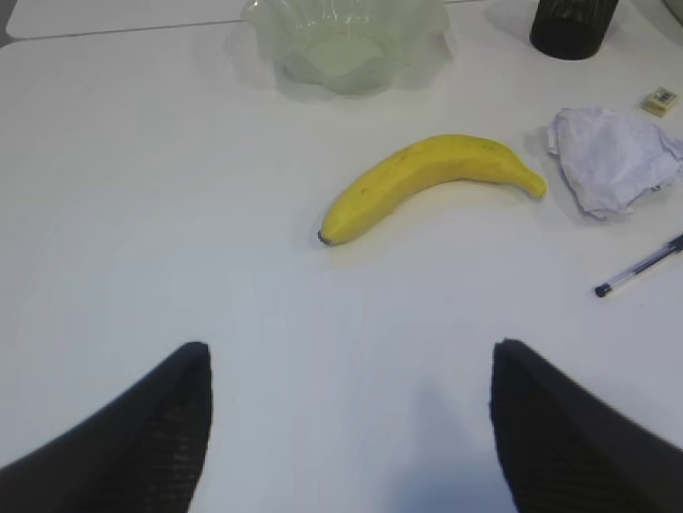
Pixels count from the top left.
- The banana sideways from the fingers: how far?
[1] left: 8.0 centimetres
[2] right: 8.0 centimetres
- [2]
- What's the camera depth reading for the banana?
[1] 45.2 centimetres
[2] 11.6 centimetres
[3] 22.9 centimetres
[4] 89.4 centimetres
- [1]
